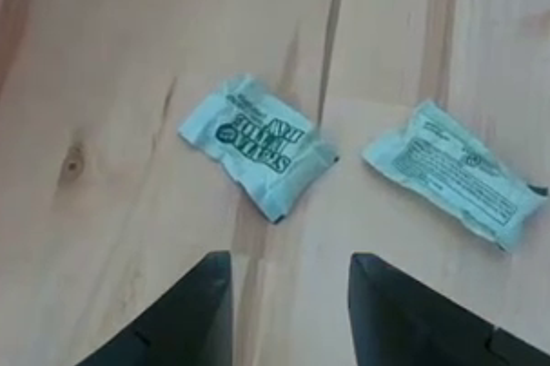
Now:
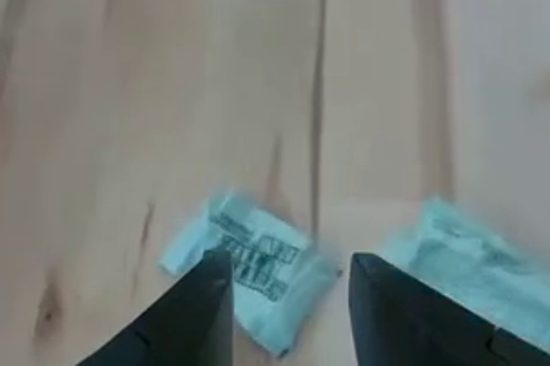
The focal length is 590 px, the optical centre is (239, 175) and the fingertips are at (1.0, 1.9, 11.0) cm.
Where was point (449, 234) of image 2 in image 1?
[437, 135]
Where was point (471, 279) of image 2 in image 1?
[451, 175]
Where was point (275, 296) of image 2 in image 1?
[279, 168]
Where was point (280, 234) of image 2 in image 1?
[289, 119]
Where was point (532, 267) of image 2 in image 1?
[504, 170]
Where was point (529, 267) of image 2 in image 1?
[501, 170]
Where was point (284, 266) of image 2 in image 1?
[289, 144]
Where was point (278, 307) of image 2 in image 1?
[281, 178]
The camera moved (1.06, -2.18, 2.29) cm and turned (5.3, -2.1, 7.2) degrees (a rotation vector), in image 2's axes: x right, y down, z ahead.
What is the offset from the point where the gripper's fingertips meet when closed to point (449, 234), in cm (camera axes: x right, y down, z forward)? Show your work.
In image 1: (437, 135)
Lens distortion: small
Corrected for the turn = (437, 135) rotated by (-5.3, 2.1, -7.2) degrees = (457, 163)
Disparity in y = 163 - 234 = -71 px
Pixels from centre = 163 - 175 = -12 px
Depth = (focal length · move down - pixels from centre · move ahead) / disparity = (590 · (-2.18) - (-12) · 2.29) / (-71) = (-1286.2 - (-27.48)) / (-71) = -1258.72 / (-71) = 17.7 cm
Right of the camera = (x - centre x) · depth / focal length = (449 - 239) · 17.7 / 590 = 6.3 cm
Down from the camera = (y - centre y) · depth / focal length = (234 - 175) · 17.7 / 590 = 1.8 cm
Offset = (right, down, depth) - fingertips = (6.3, 1.8, 17.7) - (1.0, 1.9, 11.0) = (5.3, -0.1, 6.7) cm
Between the fingers? no
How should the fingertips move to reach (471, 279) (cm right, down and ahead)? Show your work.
In image 1: (451, 175)
Lens distortion: small
Corrected for the turn = (451, 175) rotated by (-5.3, 2.1, -7.2) degrees = (478, 202)
Disparity in y = 202 - 279 = -77 px
Pixels from centre = 202 - 175 = 27 px
Depth = (focal length · move down - pixels from centre · move ahead) / disparity = (590 · (-2.18) - 27 · 2.29) / (-77) = (-1286.2 - 61.83) / (-77) = -1348.03 / (-77) = 17.5 cm
Right of the camera = (x - centre x) · depth / focal length = (471 - 239) · 17.5 / 590 = 6.9 cm
Down from the camera = (y - centre y) · depth / focal length = (279 - 175) · 17.5 / 590 = 3.1 cm
Offset = (right, down, depth) - fingertips = (6.9, 3.1, 17.5) - (1.0, 1.9, 11.0) = (5.9, 1.2, 6.5) cm
Between the fingers? no
